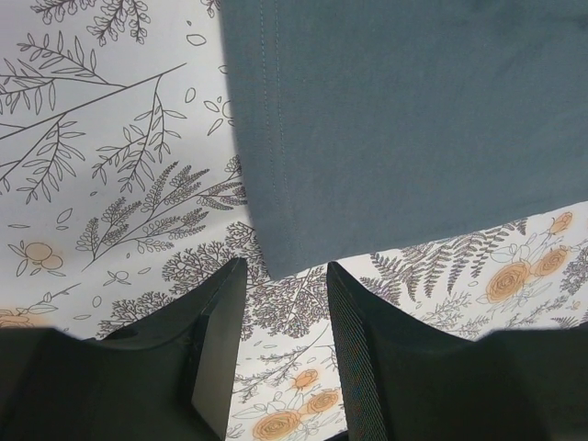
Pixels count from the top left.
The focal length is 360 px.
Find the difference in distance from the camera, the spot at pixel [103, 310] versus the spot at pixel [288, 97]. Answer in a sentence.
Taking the spot at pixel [288, 97] as the reference, the spot at pixel [103, 310] is farther away by 2.7 centimetres.

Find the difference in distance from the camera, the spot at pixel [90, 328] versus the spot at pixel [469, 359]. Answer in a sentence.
Taking the spot at pixel [469, 359] as the reference, the spot at pixel [90, 328] is farther away by 14.8 centimetres.

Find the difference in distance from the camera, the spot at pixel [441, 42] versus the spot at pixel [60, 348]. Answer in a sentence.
Taking the spot at pixel [60, 348] as the reference, the spot at pixel [441, 42] is farther away by 12.8 centimetres.

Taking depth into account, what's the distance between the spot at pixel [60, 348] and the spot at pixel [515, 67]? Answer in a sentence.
The distance from the spot at pixel [60, 348] to the spot at pixel [515, 67] is 22.2 centimetres.

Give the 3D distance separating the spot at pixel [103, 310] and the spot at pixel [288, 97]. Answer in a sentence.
The straight-line distance between the spot at pixel [103, 310] and the spot at pixel [288, 97] is 13.9 centimetres.

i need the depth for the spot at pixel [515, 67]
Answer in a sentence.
The distance between the lens and the spot at pixel [515, 67] is 18.2 centimetres.

